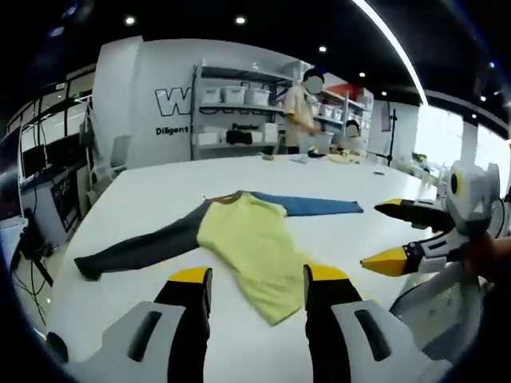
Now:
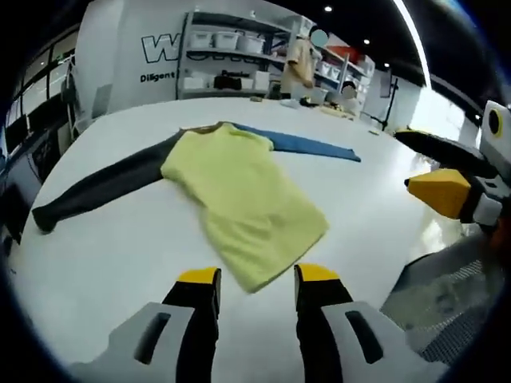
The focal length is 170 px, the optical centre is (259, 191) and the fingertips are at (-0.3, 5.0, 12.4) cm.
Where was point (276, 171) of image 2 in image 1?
[290, 238]
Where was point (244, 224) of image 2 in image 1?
[267, 283]
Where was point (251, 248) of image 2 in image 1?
[272, 298]
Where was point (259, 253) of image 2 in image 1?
[278, 301]
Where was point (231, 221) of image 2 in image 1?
[258, 282]
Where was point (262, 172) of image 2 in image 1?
[279, 240]
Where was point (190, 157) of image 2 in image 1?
[219, 227]
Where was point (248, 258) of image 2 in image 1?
[270, 305]
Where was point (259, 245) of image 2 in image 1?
[278, 296]
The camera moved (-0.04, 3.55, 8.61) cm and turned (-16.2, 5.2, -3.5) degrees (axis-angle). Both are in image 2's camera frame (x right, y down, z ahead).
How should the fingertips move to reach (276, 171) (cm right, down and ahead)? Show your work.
Same point in image 1: (290, 238)
Lens distortion: too large to triangulate
Depth by eye ~ 29.6 cm
Right of the camera = (x - centre x) * depth / focal length = (276 - 259) * 29.6 / 170 = 3.0 cm
Down from the camera = (y - centre y) * depth / focal length = (171 - 191) * 29.6 / 170 = -3.5 cm
Offset = (right, down, depth) - fingertips = (3.0, -3.5, 29.6) - (-0.3, 5.0, 12.4) = (3.3, -8.5, 17.2) cm
Between the fingers? no
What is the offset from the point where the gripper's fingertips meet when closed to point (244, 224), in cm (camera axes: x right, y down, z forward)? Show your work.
Same point in image 1: (267, 283)
Lens distortion: too large to triangulate
Depth by eye ~ 20.1 cm
Right of the camera = (x - centre x) * depth / focal length = (244 - 259) * 20.1 / 170 = -1.8 cm
Down from the camera = (y - centre y) * depth / focal length = (224 - 191) * 20.1 / 170 = 3.9 cm
Offset = (right, down, depth) - fingertips = (-1.8, 3.9, 20.1) - (-0.3, 5.0, 12.4) = (-1.5, -1.1, 7.7) cm
Between the fingers? no
